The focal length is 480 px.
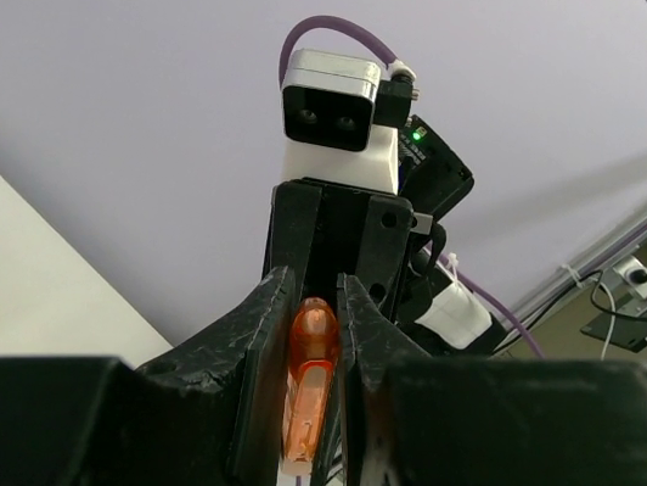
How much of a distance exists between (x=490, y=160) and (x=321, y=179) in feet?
1.786

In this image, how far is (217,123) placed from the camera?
27.71 inches

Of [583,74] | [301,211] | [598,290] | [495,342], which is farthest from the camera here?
[598,290]

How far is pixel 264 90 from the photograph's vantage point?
2.273 ft

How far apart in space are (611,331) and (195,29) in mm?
732

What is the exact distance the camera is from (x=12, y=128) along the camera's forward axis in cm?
70.3

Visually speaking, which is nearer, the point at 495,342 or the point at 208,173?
the point at 495,342

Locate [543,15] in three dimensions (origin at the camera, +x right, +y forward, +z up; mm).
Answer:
(310, 654, 321)

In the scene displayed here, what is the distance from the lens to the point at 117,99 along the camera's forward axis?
2.279ft

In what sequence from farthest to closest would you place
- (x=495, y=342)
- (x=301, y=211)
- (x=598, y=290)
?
(x=598, y=290)
(x=495, y=342)
(x=301, y=211)

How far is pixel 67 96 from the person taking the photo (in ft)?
2.275

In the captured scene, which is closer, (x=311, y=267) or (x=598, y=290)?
(x=311, y=267)

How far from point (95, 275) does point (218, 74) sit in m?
0.344

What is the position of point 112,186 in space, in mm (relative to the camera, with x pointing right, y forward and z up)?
(-319, 724, 85)

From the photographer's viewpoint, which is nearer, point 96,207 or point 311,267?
point 311,267

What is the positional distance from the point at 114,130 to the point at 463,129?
20.33 inches

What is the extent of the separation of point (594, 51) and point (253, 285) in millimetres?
614

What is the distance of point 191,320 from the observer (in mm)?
778

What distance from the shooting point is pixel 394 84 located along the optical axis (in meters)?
0.215

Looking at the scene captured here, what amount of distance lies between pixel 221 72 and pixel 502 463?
0.724 meters

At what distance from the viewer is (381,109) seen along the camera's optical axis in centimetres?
21.9

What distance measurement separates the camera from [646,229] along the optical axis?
716 millimetres

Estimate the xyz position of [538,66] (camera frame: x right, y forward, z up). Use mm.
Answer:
(310, 672, 255)
